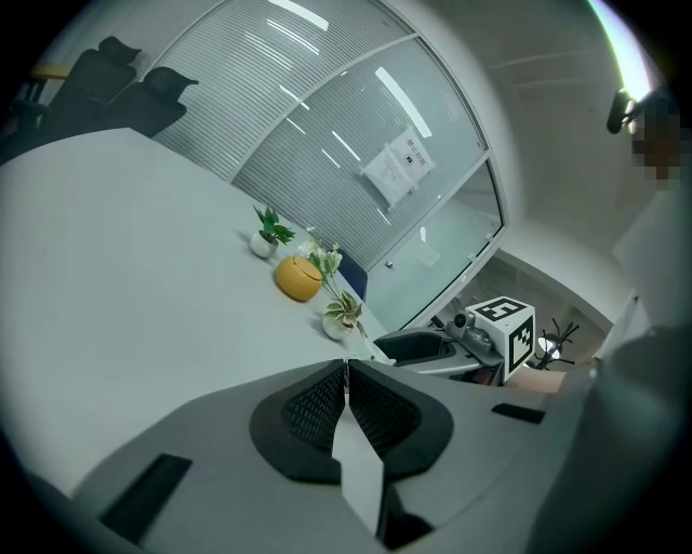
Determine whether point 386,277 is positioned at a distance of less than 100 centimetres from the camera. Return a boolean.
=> false
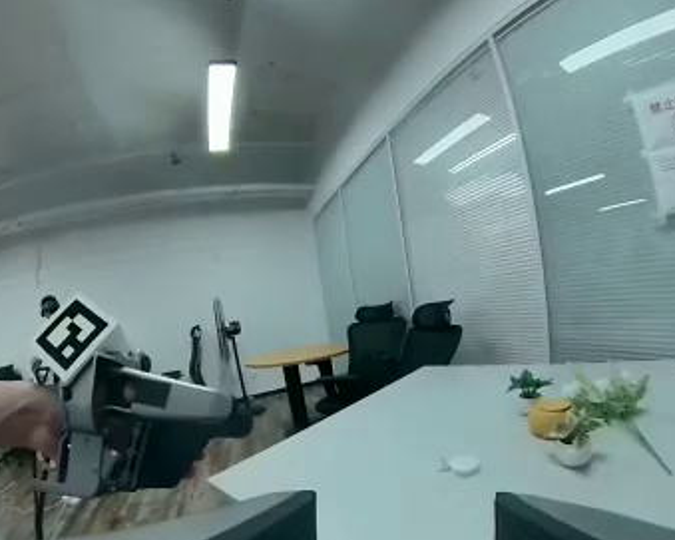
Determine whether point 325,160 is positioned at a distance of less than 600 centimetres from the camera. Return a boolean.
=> true
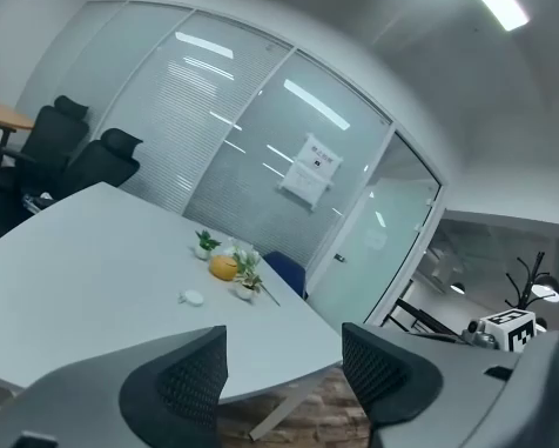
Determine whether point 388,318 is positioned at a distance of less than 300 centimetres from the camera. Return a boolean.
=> true
